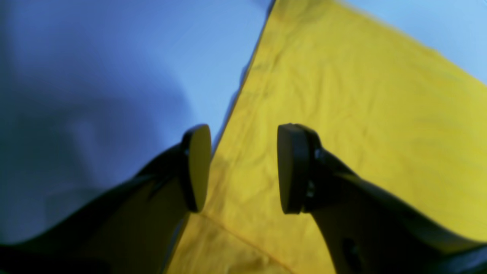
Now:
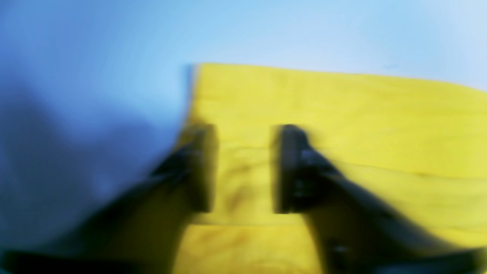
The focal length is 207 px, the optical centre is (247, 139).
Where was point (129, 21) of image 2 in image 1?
[168, 81]
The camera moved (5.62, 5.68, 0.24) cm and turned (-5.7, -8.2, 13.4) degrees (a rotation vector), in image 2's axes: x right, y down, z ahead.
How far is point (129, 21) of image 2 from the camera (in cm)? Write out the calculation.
Match in image 1: (168, 81)
Lens distortion: small
Corrected for the turn = (168, 81) rotated by (5.7, 8.2, -13.4) degrees = (185, 78)
Shift in y = 78 − 21 = 57 px
Pixels from centre = 78 − 139 = -61 px
Depth = (focal length × move down − pixels from centre × move ahead) / shift = (207 × 5.68 − (-61) × 0.24) / 57 = (1175.76 − (-14.64)) / 57 = 1190.4 / 57 = 20.9 cm
